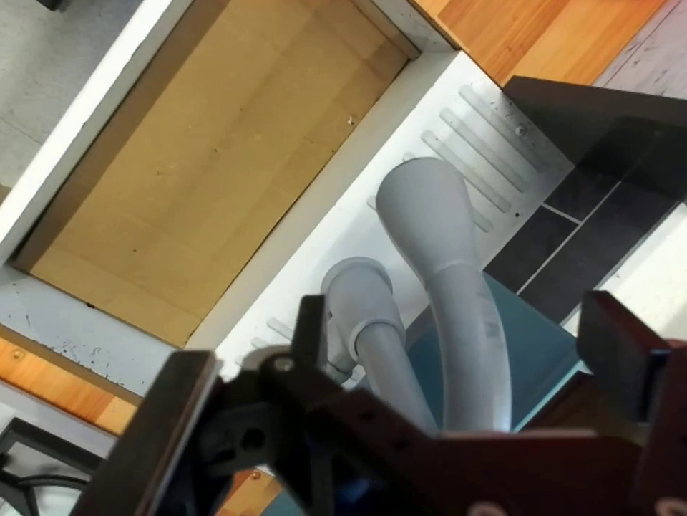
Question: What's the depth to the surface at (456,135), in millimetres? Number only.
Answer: 338

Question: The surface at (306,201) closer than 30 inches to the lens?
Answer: yes

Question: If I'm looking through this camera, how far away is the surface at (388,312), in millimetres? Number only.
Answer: 306

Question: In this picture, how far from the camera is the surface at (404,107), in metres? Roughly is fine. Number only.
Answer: 0.35

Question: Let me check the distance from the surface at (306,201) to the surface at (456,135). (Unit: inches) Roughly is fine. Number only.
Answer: 5

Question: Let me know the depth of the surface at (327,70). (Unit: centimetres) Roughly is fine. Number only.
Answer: 40

